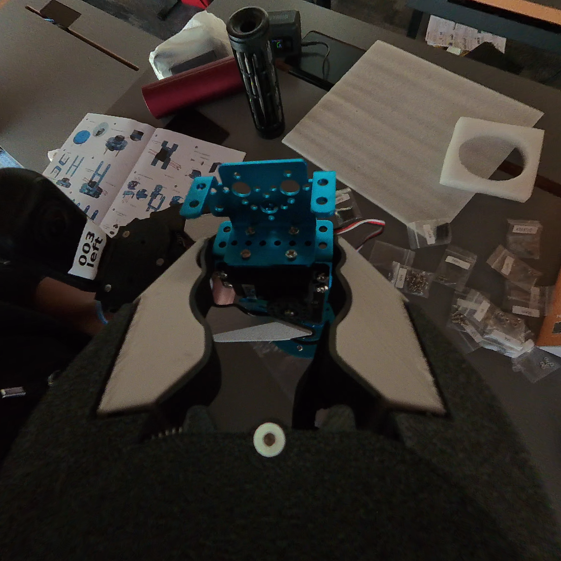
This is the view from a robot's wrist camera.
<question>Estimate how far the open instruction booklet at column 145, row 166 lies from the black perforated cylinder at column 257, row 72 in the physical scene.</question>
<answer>283 millimeters</answer>
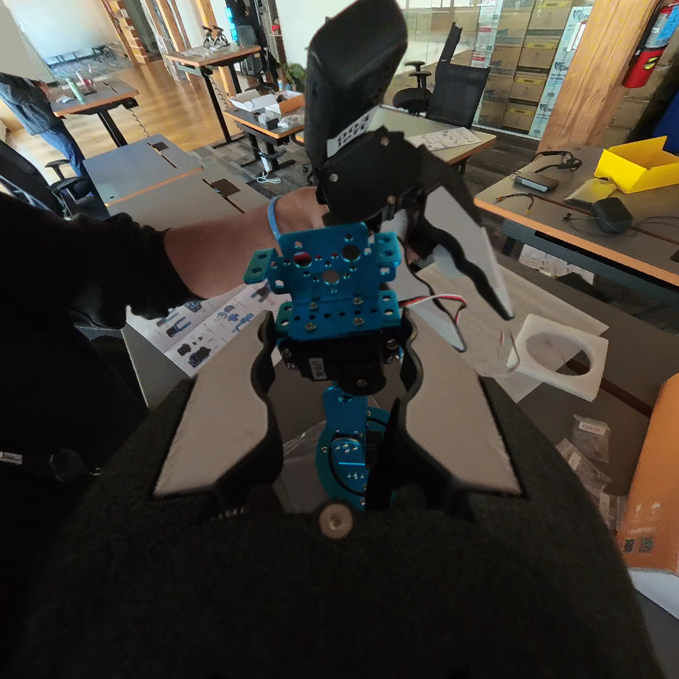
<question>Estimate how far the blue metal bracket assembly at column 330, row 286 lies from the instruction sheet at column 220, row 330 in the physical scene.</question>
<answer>514 millimeters</answer>
